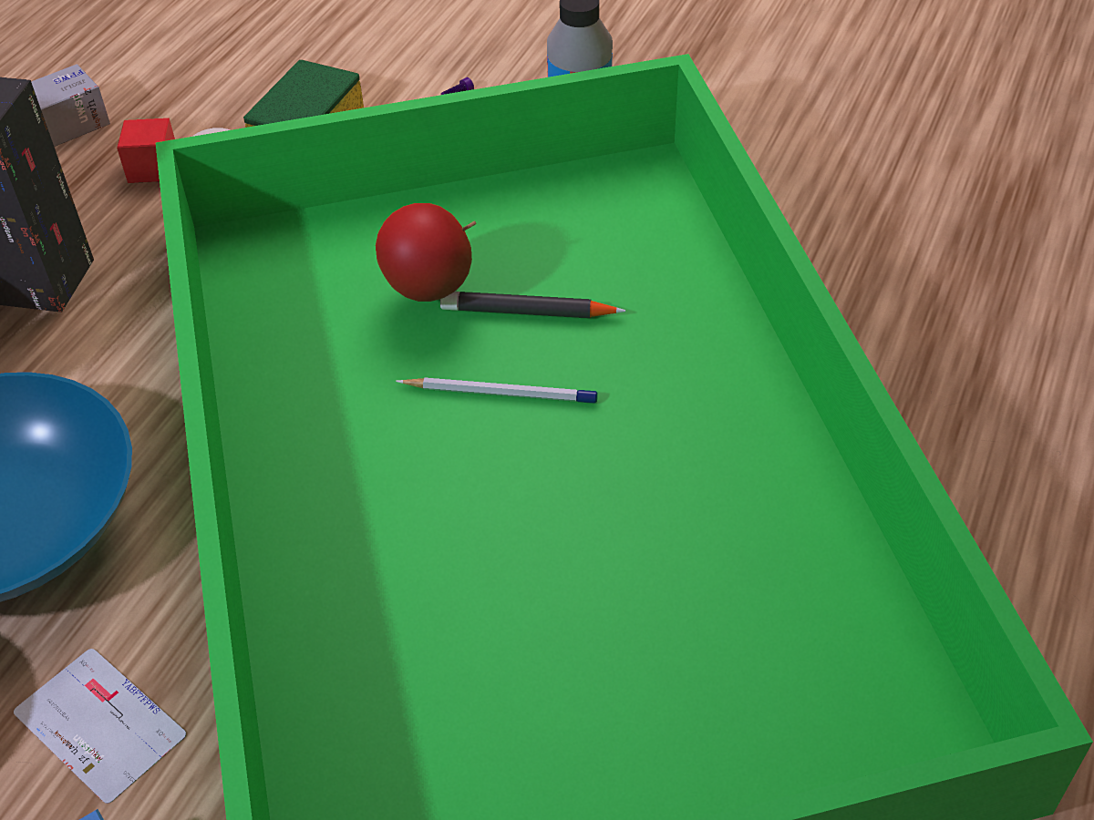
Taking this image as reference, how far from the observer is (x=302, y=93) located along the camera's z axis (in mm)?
1081

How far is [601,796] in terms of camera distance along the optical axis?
2.320 feet

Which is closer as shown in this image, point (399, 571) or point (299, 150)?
point (399, 571)

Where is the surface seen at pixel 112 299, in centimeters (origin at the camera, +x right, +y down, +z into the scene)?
(-31.1, -7.9, 97.6)

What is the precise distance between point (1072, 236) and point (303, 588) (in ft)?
2.000

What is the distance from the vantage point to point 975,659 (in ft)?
2.376

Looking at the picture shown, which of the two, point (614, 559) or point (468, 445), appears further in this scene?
point (468, 445)

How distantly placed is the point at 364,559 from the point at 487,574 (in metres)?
0.075

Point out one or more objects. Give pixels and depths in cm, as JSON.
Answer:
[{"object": "block", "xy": [142, 148], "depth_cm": 104.1}, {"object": "card", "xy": [99, 724], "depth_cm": 74.4}]

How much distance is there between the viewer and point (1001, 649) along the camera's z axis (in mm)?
692

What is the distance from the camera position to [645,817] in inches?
27.51

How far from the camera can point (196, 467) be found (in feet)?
2.524

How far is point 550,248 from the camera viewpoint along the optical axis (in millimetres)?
999

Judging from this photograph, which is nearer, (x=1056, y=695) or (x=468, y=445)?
(x=1056, y=695)

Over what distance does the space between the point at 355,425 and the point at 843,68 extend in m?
0.546

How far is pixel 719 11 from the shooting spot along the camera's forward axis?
1.214 meters

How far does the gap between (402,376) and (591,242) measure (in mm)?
186

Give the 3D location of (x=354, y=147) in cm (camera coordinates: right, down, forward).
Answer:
(-14.2, -19.4, 100.8)
